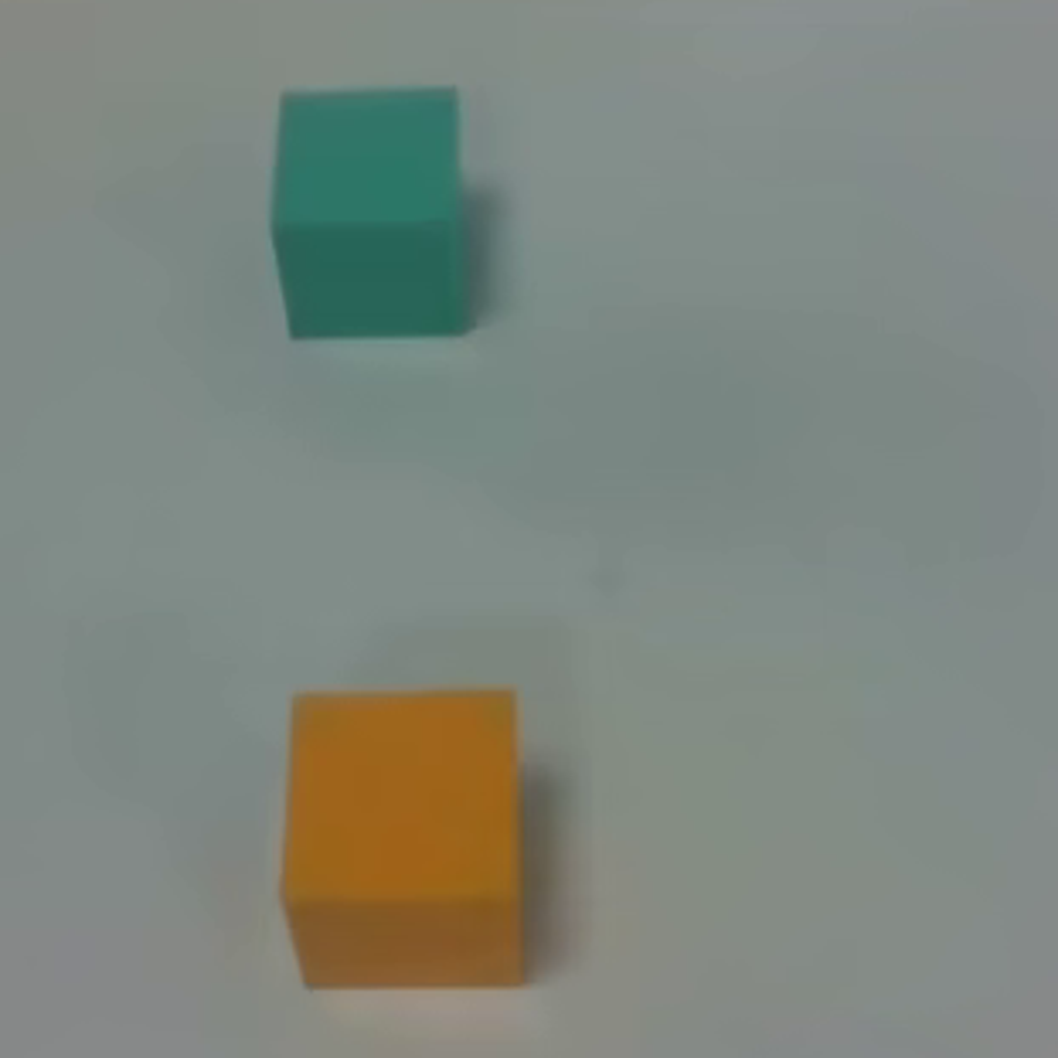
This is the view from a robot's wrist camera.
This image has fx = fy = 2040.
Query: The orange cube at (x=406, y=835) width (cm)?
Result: approx. 4.1 centimetres
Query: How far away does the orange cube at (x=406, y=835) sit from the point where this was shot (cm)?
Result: approx. 34.9 centimetres
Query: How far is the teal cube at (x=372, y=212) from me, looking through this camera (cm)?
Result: approx. 44.1 centimetres
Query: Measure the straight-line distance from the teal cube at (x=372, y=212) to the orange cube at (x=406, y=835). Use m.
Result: approx. 0.151 metres
